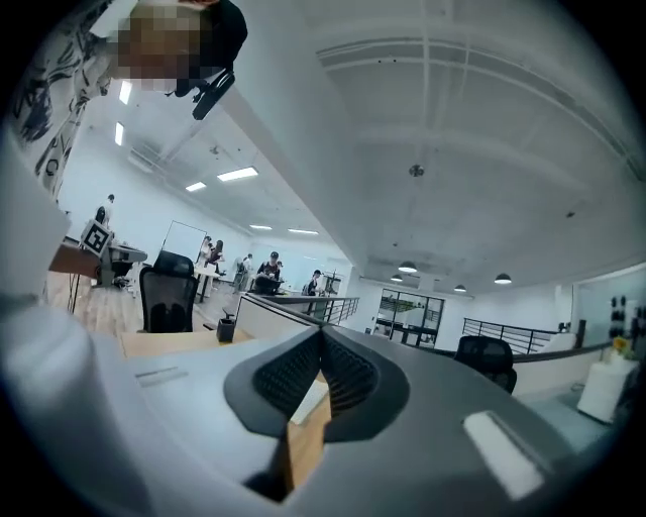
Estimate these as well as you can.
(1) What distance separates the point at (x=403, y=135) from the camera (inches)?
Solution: The point at (x=403, y=135) is at a depth of 72 inches.
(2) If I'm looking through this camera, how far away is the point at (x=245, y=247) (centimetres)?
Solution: The distance between the lens and the point at (x=245, y=247) is 667 centimetres.
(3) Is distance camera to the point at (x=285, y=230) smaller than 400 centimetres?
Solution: No
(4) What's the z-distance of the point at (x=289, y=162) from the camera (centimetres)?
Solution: Relative to the camera, the point at (x=289, y=162) sits at a depth of 117 centimetres.
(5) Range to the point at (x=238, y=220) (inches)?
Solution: Relative to the camera, the point at (x=238, y=220) sits at a depth of 248 inches.
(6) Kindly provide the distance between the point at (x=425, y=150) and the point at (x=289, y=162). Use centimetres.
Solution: The point at (x=425, y=150) and the point at (x=289, y=162) are 225 centimetres apart.
